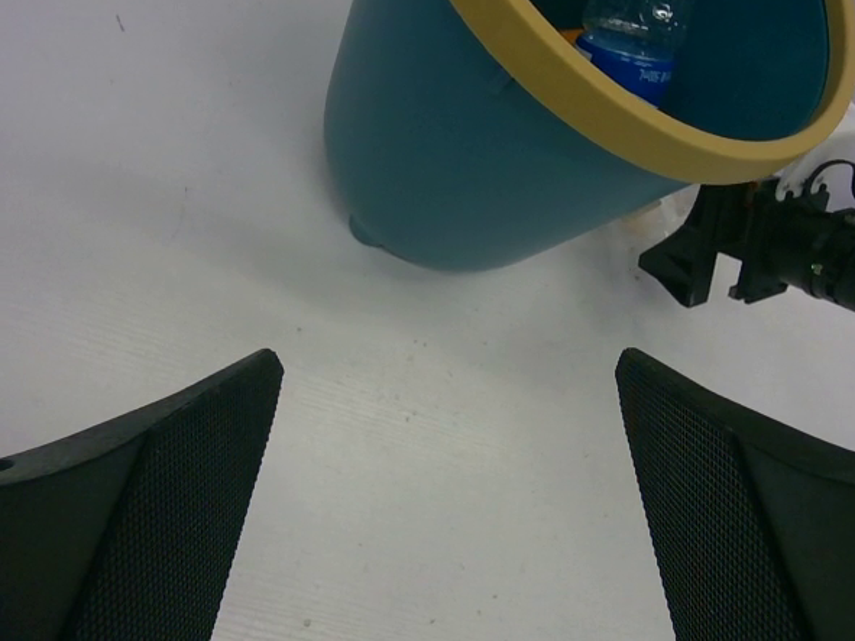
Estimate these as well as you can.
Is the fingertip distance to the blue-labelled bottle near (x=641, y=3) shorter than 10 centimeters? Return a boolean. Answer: False
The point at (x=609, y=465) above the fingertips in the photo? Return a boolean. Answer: False
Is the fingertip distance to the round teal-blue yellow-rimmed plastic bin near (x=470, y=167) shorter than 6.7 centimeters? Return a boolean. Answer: False
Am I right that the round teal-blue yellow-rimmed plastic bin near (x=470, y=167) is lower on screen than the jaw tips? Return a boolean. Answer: False
